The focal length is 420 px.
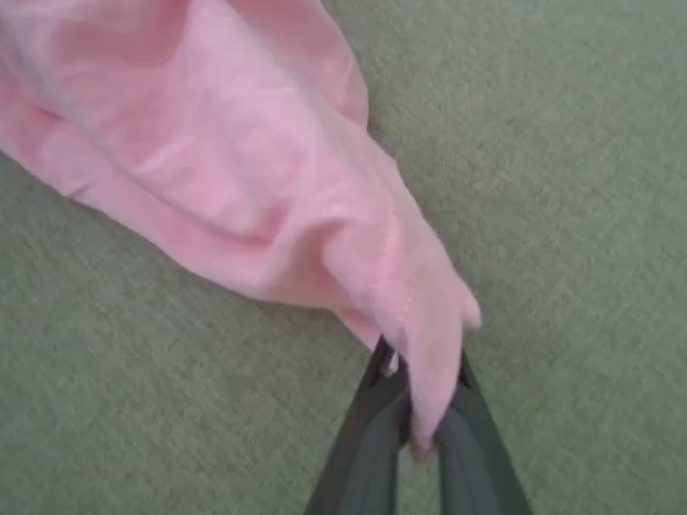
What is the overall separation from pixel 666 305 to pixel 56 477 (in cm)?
20.8

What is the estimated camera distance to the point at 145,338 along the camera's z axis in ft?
0.492

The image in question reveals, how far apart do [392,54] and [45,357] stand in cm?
17.2

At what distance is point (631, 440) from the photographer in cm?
11.8

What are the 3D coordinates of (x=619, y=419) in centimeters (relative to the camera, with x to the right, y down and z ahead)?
(8.8, 5.2, 12.1)

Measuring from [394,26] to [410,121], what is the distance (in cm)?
5.4

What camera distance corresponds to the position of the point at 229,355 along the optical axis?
14.4 centimetres

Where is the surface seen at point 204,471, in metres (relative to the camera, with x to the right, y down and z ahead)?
(-0.042, 0.065, 0.135)

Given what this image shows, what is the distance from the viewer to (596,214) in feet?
0.480

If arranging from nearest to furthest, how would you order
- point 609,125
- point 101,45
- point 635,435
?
point 635,435
point 101,45
point 609,125

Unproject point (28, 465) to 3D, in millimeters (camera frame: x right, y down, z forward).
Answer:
(-98, 65, 145)

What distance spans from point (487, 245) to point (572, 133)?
66mm

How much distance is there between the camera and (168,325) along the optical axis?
0.491 ft

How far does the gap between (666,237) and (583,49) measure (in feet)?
0.329

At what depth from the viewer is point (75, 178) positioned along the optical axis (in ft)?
0.547

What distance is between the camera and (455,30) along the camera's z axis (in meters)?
0.188

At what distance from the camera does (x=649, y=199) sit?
0.147 meters

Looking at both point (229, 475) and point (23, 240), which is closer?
point (229, 475)

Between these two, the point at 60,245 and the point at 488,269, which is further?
the point at 60,245

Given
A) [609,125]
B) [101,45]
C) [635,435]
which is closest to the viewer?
[635,435]

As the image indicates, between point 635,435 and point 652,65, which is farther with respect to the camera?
point 652,65

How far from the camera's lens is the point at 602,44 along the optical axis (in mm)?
183

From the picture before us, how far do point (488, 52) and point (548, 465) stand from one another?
0.169 m
